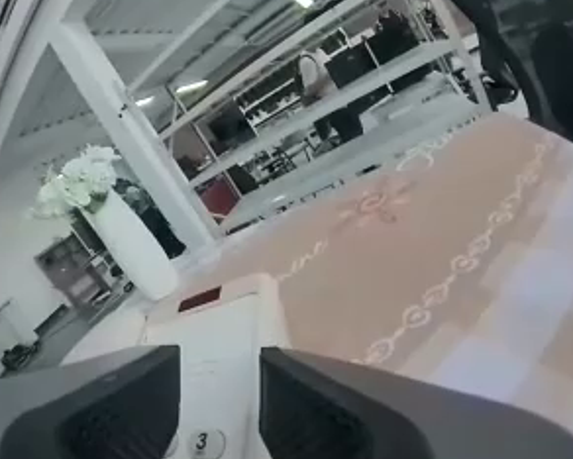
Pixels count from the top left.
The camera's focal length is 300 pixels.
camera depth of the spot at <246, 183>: 2.87 m
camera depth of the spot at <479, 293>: 0.17 m
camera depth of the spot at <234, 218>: 2.26 m
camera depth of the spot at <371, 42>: 1.97 m
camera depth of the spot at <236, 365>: 0.14 m
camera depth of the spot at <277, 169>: 3.32 m
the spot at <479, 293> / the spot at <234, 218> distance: 2.16 m
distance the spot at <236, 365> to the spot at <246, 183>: 2.80 m
